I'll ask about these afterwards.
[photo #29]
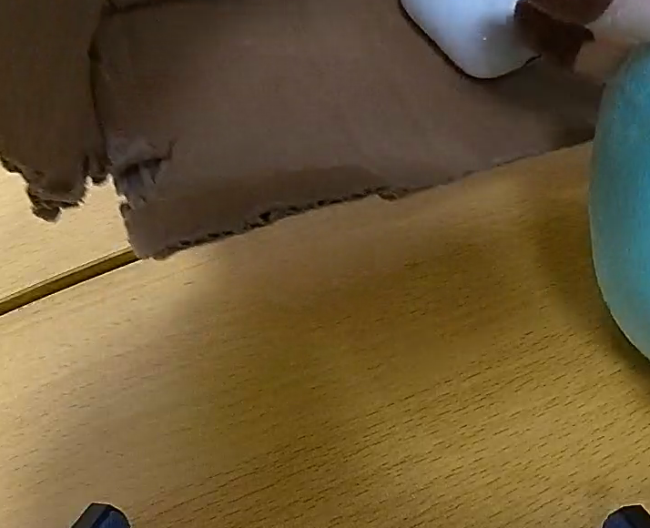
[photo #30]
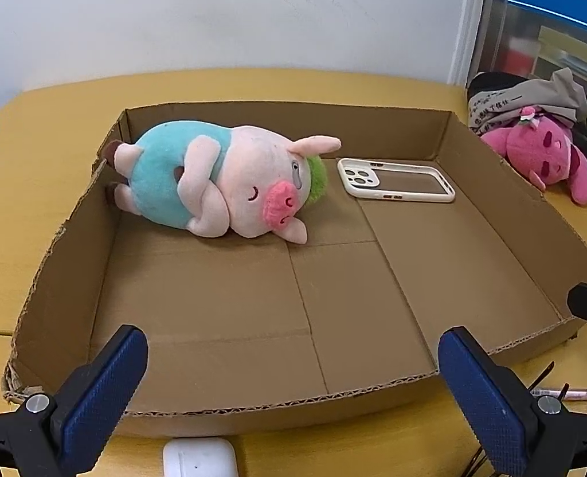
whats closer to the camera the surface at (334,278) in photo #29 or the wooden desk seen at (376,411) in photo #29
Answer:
the wooden desk seen at (376,411) in photo #29
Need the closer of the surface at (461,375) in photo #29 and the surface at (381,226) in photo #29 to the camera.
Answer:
the surface at (461,375) in photo #29
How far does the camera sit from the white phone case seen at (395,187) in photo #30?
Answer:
42.2 centimetres
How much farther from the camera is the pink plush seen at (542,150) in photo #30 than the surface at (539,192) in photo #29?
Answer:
27.9 centimetres
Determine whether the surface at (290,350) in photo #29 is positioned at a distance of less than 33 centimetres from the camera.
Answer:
yes
